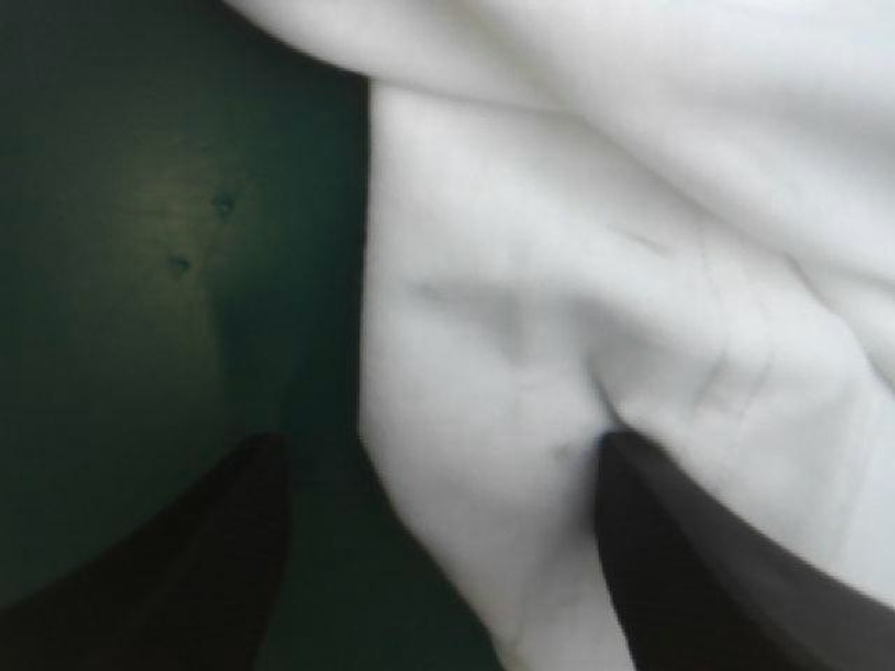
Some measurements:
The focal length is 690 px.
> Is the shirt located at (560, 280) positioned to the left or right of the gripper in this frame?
Looks like right.
